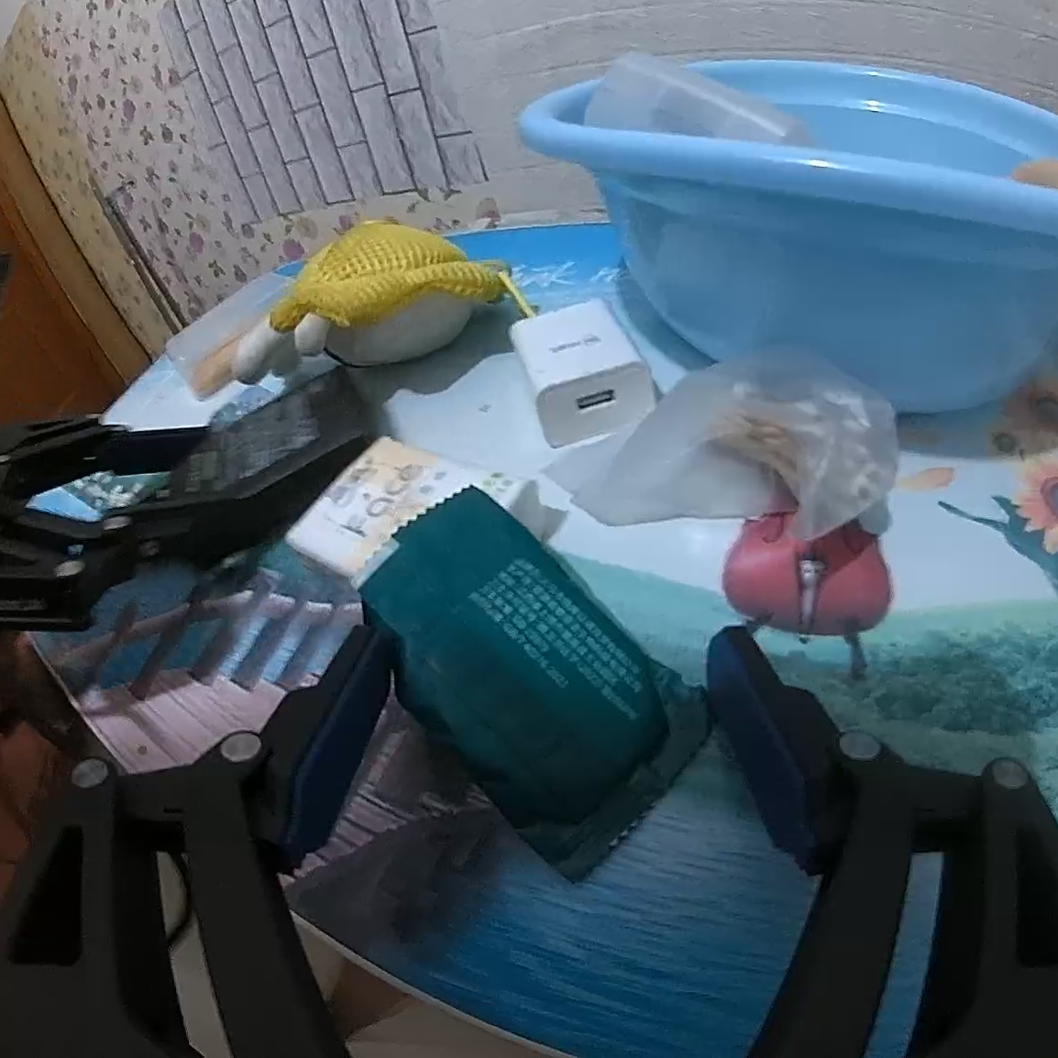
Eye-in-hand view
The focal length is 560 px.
Which of the dark green pouch or the white charger survives longer if the picture is cropped downward from its top? Format: JSON
Answer:
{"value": "the dark green pouch"}
To slide the red coin purse away from the dark green pouch, which way do I push it, left or right, from the camera's view? Format: JSON
Answer:
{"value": "right"}
A rangefinder aimed at the white charger accidentally measured the dark green pouch instead. Is the resulting reading for the white charger too high or too low? Format: JSON
Answer:
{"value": "too low"}
Stitching this image onto the right end of a panorama, would the red coin purse sit nearer the stitch line than the far edge? Format: JSON
Answer:
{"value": "no"}
Rebuilding this photo as paper cutout layers, should the white charger be placed in front of the dark green pouch? Format: JSON
Answer:
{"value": "no"}
